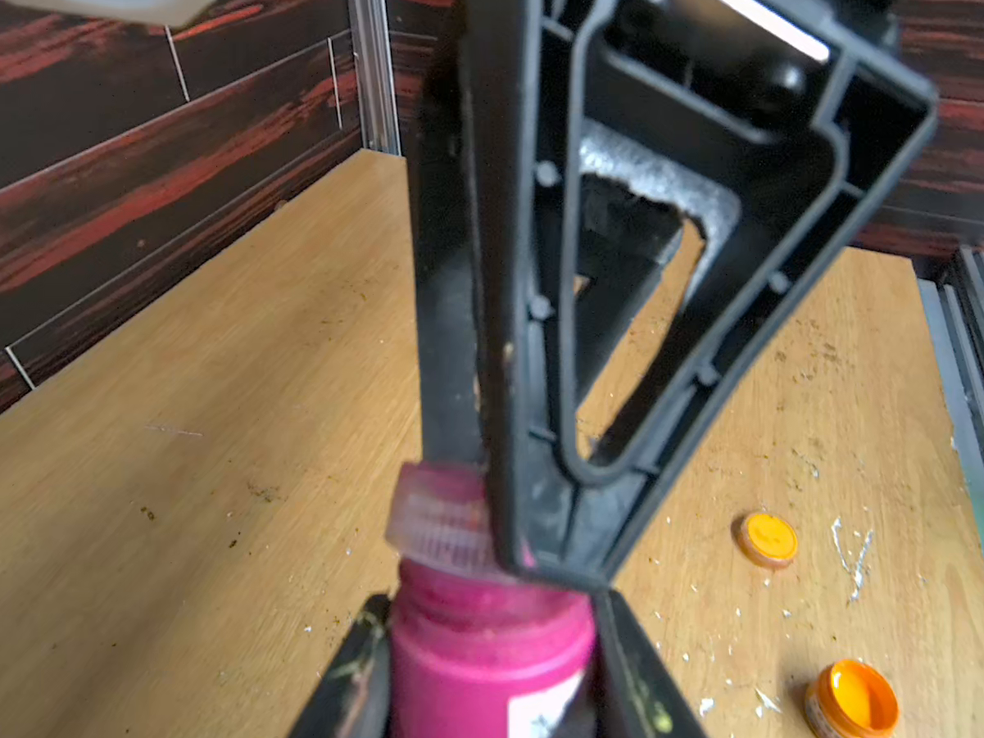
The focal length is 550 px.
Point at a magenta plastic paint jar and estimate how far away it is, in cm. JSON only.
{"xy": [493, 640], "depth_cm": 7.1}
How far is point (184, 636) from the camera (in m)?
0.312
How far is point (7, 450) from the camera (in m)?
0.407
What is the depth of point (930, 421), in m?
0.429
